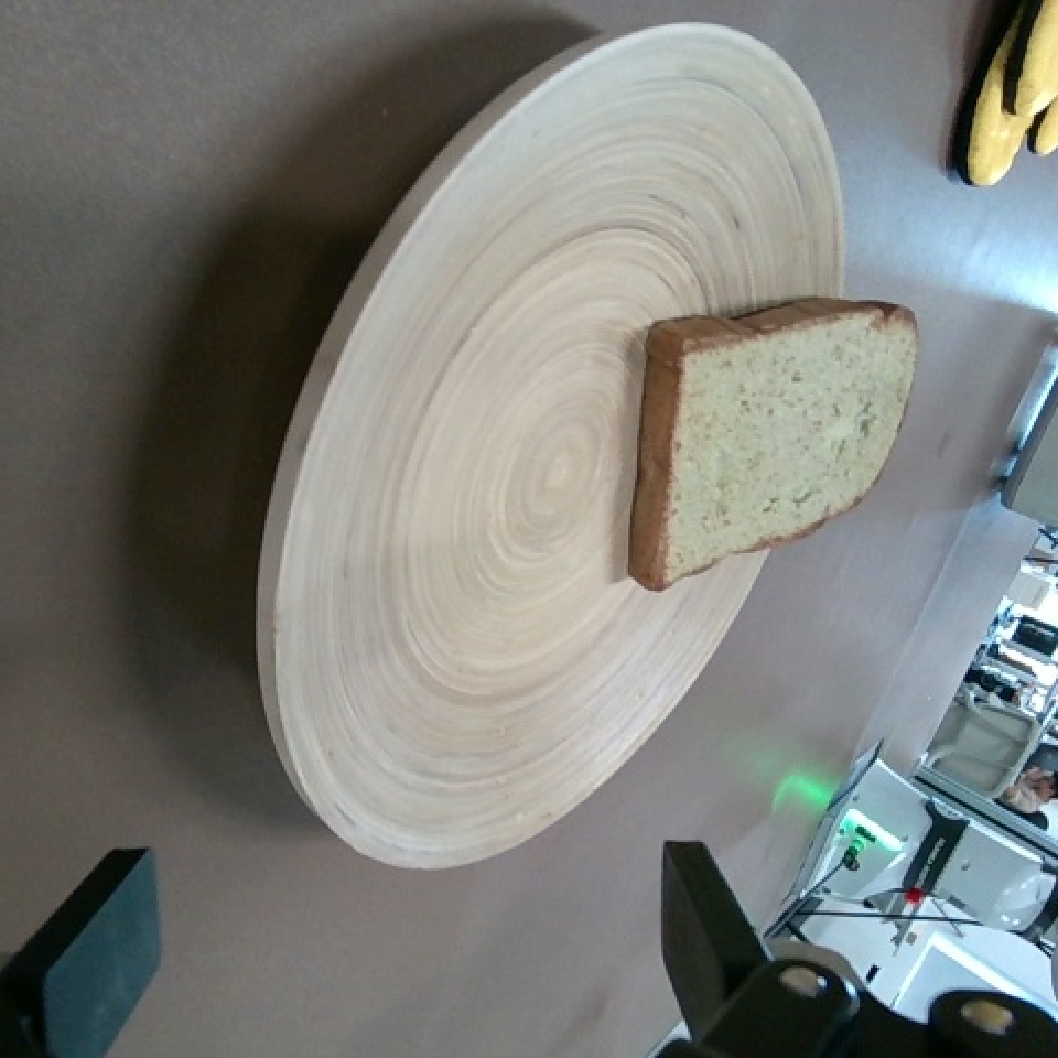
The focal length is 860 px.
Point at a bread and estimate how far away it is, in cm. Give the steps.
Location: (774, 437)
Endpoints: (764, 546), (786, 303)
Size in pixels = √((786 - 764)² + (546 - 303)²) = 244 px
Actual size ≈ 10.9 cm
Depth = focal length · actual size / size in pixels = 860 · 10.9 / 244 = 38.4 cm
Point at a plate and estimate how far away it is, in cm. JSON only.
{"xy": [483, 552], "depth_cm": 31.0}
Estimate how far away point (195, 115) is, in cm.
18.6
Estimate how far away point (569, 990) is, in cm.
64.5
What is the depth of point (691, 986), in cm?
12.9
